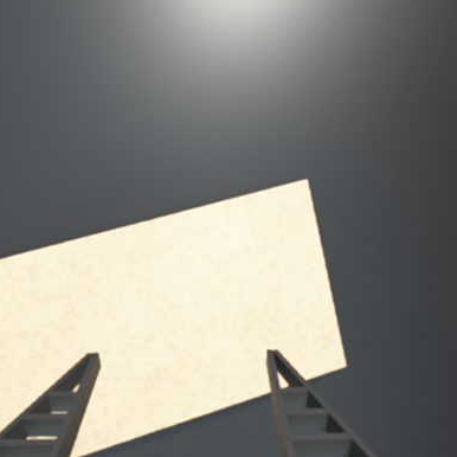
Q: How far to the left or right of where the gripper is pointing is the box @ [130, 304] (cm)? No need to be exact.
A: 3 left
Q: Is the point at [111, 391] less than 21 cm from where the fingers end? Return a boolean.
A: true
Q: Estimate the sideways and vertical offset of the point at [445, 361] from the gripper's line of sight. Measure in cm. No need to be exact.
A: 16 right, then 9 down
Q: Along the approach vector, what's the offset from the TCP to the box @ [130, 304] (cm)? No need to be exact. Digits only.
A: 7
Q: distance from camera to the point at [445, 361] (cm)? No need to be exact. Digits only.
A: 27
